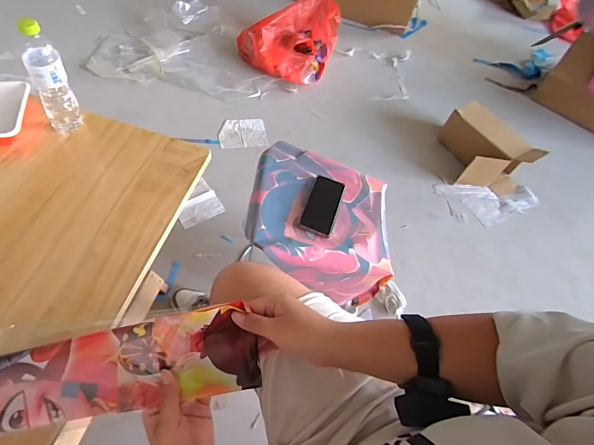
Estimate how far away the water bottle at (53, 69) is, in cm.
72.6
